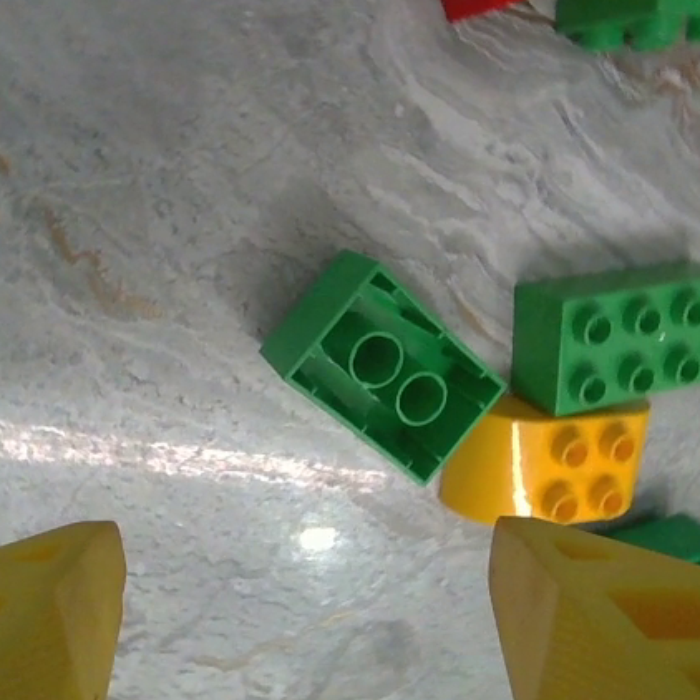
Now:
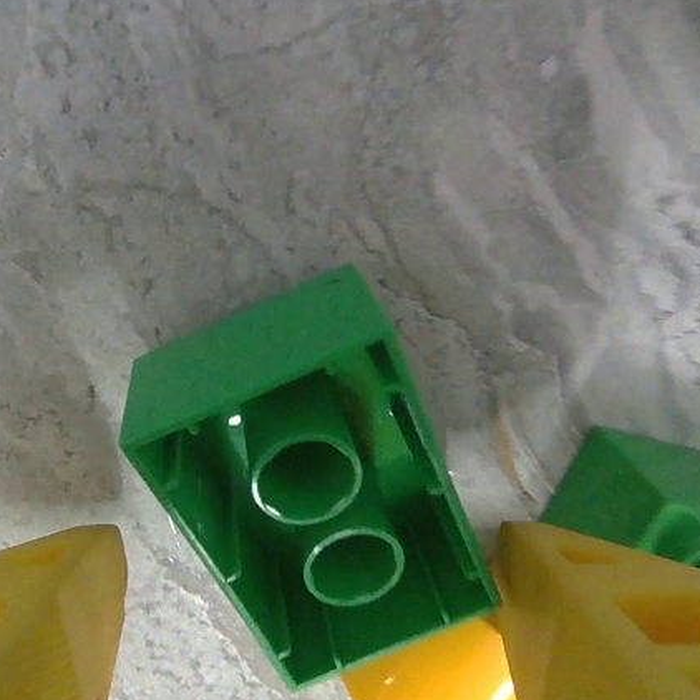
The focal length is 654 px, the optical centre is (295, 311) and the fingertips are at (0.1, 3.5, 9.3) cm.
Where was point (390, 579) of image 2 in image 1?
[443, 397]
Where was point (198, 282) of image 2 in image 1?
[270, 293]
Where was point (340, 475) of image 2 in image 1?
[390, 350]
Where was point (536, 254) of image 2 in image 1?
[437, 204]
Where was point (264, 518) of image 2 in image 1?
[364, 391]
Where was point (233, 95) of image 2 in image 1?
[253, 189]
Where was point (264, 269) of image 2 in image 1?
[301, 271]
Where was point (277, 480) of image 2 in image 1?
[362, 366]
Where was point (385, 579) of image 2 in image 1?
[440, 399]
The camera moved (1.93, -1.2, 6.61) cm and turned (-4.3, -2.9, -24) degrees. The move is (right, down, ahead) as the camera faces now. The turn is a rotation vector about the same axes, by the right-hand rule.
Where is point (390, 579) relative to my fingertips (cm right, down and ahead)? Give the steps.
Same point in image 1: (443, 397)
Lens distortion: small
Without the rotation = (443, 397) rotated by (4.3, 2.9, 24) degrees = (438, 409)
Disparity in y = 409 - 579 = -170 px
Pixels from centre = 409 - 311 = 98 px
Depth = (focal length * move down - pixels from centre * move ahead) / disparity = (654 * (-1.2) - 98 * 6.61) / (-170) = (-784.8 - 647.78) / (-170) = -1432.58 / (-170) = 8.4 cm
Right of the camera = (x - centre x) * depth / focal length = (390 - 295) * 8.4 / 654 = 1.2 cm
Down from the camera = (y - centre y) * depth / focal length = (579 - 311) * 8.4 / 654 = 3.4 cm
Offset = (right, down, depth) - fingertips = (1.2, 3.4, 8.4) - (0.1, 3.5, 9.3) = (1.1, -0.1, -0.9) cm
Between the fingers? yes
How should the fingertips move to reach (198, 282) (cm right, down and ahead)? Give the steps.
Same point in image 1: (270, 293)
Lens distortion: small
Without the rotation = (270, 293) rotated by (4.3, 2.9, 24) degrees = (322, 243)
Disparity in x = 322 - 198 = 124 px
Pixels from centre = 322 - 295 = 27 px
Depth = (focal length * move right - pixels from centre * move ahead) / disparity = (654 * 1.93 - 27 * 6.61) / 124 = (1262.22 - 178.47) / 124 = 1083.75 / 124 = 8.7 cm
Right of the camera = (x - centre x) * depth / focal length = (198 - 295) * 8.7 / 654 = -1.3 cm
Down from the camera = (y - centre y) * depth / focal length = (282 - 311) * 8.7 / 654 = -0.4 cm
Offset = (right, down, depth) - fingertips = (-1.3, -0.4, 8.7) - (0.1, 3.5, 9.3) = (-1.4, -3.9, -0.6) cm
Between the fingers? no
